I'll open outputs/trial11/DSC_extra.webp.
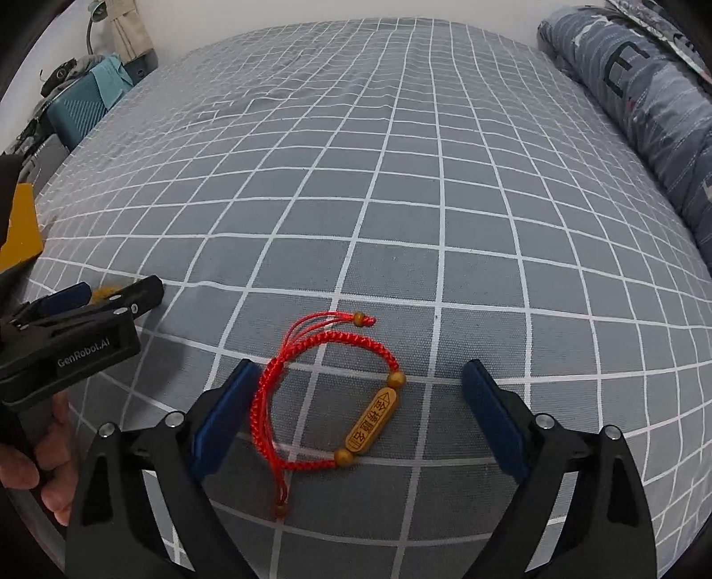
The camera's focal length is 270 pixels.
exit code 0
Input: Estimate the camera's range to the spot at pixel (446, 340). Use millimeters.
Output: Roughly 120 mm.
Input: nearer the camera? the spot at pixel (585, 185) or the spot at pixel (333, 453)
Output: The spot at pixel (333, 453).
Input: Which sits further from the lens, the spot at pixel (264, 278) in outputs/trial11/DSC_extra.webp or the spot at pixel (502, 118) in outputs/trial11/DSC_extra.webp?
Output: The spot at pixel (502, 118) in outputs/trial11/DSC_extra.webp.
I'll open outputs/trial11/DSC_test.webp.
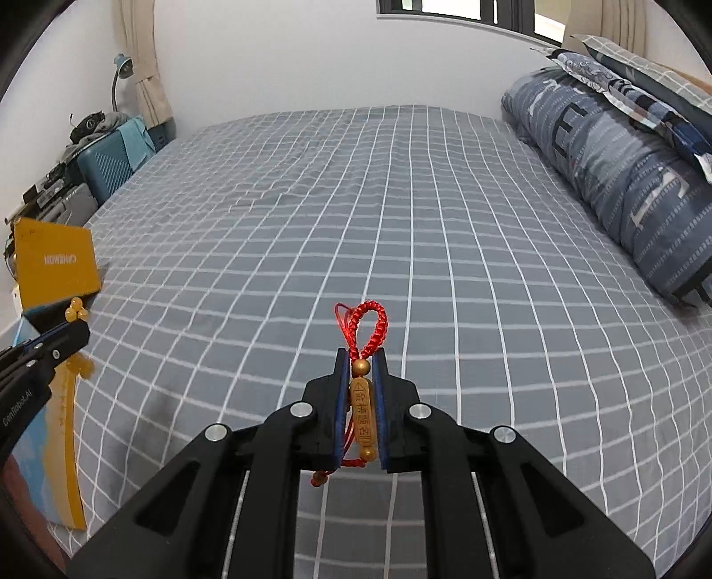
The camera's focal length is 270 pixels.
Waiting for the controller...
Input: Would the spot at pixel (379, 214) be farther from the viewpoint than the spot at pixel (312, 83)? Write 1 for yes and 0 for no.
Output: 0
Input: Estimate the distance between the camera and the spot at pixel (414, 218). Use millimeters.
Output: Roughly 428 mm.
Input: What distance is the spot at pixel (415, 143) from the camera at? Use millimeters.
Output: Roughly 663 mm.
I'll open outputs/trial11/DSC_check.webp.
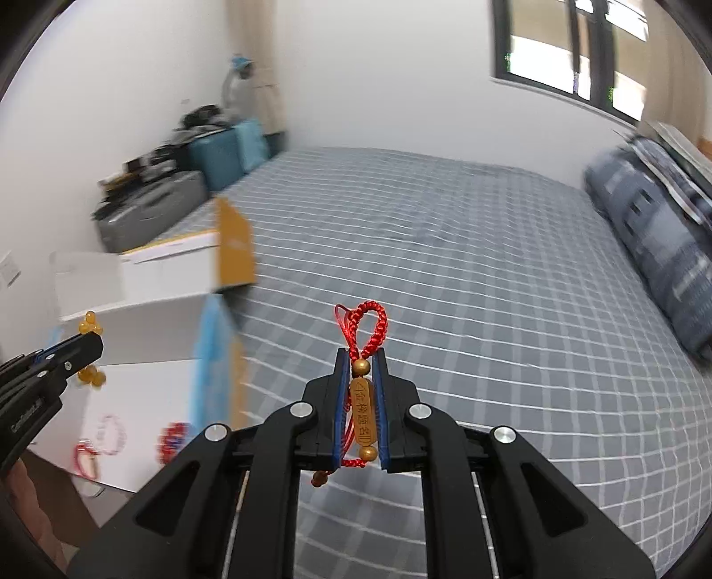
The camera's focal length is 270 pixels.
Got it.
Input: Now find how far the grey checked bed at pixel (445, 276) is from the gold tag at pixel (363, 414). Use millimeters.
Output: Roughly 449 mm.
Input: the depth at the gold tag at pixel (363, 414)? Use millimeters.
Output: Roughly 103 mm.
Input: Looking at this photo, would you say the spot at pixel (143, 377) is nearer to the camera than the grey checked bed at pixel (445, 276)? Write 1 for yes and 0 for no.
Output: 1
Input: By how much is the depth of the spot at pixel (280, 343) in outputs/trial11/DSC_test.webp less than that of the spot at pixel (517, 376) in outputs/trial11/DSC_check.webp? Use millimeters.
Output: 67 mm.
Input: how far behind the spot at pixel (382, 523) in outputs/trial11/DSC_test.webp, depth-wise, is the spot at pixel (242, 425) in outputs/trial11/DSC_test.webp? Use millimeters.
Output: Roughly 52 mm.
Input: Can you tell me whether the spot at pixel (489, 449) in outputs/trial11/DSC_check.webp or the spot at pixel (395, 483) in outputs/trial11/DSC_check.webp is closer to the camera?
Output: The spot at pixel (489, 449) in outputs/trial11/DSC_check.webp.
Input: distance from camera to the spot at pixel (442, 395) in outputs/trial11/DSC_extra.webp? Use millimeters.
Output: Roughly 107 mm.
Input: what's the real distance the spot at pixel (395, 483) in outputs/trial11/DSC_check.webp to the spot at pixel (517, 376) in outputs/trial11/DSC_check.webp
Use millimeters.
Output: Roughly 218 mm.
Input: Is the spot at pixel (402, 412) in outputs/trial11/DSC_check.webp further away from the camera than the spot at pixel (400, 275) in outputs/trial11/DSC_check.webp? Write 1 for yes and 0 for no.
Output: 0
